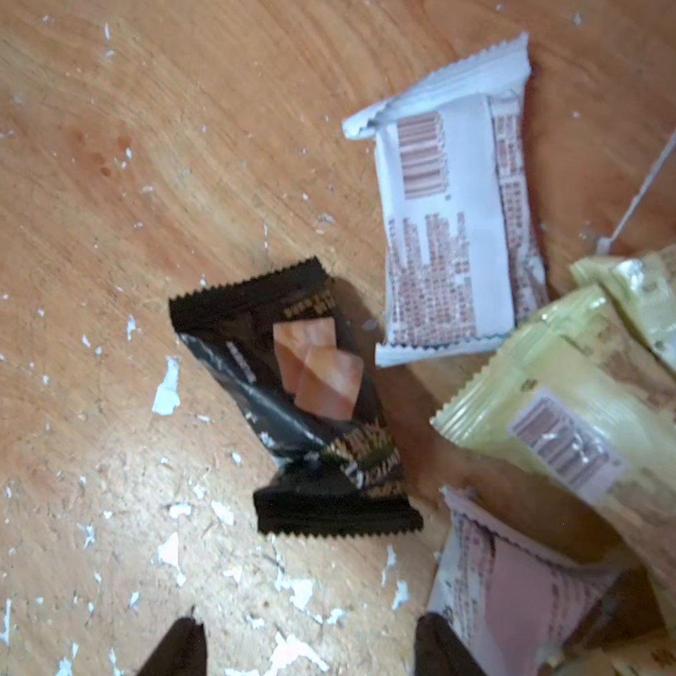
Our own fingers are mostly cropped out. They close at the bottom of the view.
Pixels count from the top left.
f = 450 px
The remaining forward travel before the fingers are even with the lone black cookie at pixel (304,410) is 1.6 inches.
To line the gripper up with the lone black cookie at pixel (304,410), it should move 0.1 inches to the left and 1.2 inches up.
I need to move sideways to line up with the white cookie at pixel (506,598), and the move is 2.0 inches to the right.
